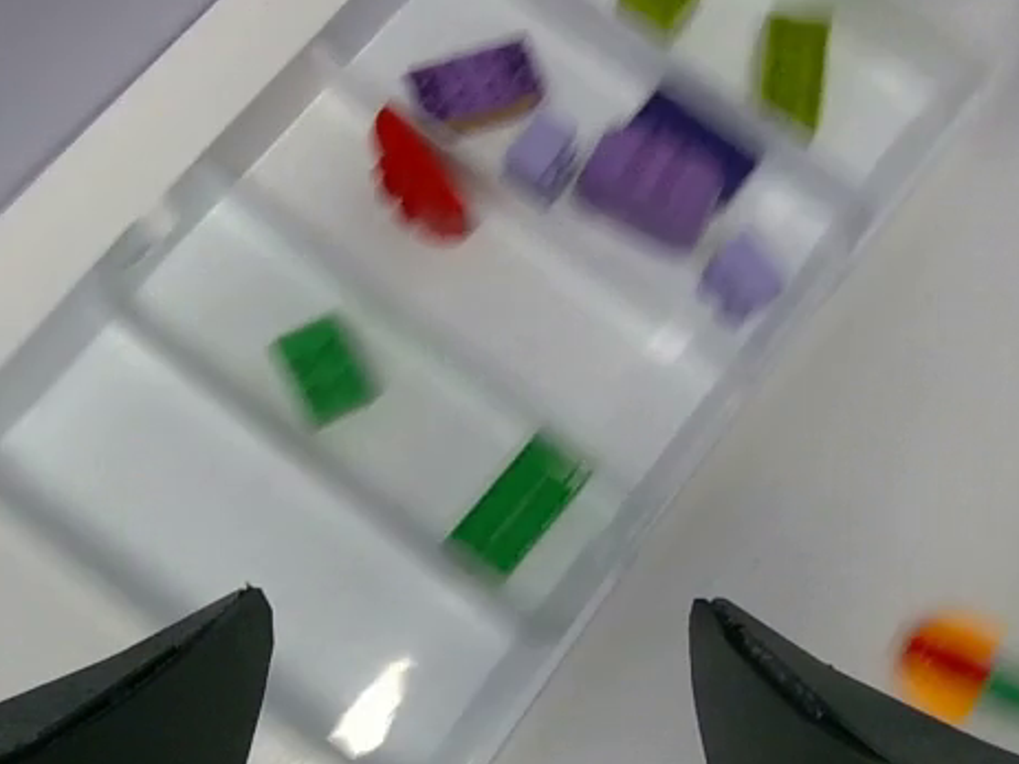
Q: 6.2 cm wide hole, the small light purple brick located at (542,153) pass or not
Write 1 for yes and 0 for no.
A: 1
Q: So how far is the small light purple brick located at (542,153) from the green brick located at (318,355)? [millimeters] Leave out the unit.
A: 139
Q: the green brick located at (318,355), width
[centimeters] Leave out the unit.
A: 3.1
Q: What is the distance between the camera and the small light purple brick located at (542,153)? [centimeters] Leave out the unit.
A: 39.5
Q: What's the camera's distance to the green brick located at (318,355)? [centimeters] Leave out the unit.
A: 38.8
